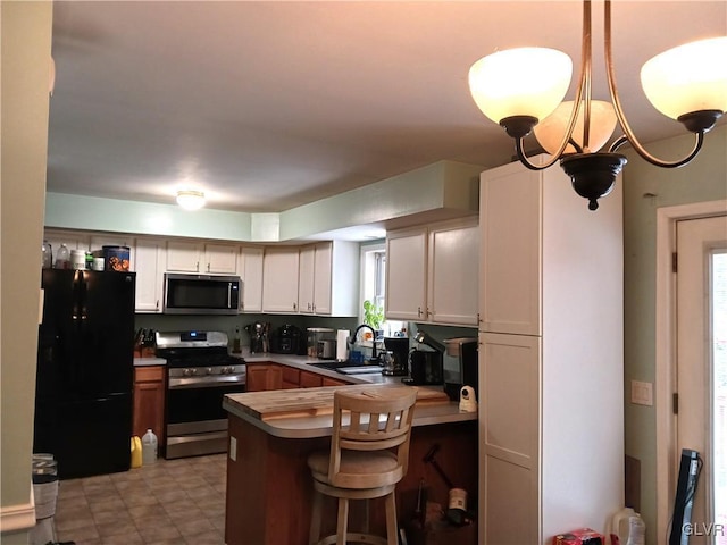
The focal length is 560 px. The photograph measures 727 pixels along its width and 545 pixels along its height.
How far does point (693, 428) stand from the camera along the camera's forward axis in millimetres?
2789

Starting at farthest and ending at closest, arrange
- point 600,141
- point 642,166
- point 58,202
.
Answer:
1. point 58,202
2. point 642,166
3. point 600,141

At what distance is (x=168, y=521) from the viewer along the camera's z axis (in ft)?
12.0

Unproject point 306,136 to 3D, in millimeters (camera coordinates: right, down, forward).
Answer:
(-313, -741, 3039)

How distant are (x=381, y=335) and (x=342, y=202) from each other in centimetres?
140

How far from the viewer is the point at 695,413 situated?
9.12 feet

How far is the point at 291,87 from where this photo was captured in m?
2.37

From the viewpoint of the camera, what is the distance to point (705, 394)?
2.74 meters

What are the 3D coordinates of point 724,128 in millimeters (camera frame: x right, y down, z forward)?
(1714, -683, 2646)

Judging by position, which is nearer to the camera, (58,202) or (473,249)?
(473,249)

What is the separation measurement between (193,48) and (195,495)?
330 cm

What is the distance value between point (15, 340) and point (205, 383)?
388 centimetres

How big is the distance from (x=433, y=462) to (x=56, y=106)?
2.71m

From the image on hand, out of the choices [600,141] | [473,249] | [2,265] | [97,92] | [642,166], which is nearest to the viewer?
[2,265]

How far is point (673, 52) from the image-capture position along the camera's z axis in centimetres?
127

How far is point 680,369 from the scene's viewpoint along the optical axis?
2.85 m

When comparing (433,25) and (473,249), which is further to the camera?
(473,249)

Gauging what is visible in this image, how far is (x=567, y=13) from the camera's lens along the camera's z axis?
5.69 ft

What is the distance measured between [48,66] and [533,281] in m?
2.19

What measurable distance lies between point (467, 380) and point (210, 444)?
2880 millimetres

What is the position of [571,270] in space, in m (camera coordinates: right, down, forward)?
(1.05, -0.01, 2.81)

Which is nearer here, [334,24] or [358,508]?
[334,24]

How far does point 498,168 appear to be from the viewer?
3045mm
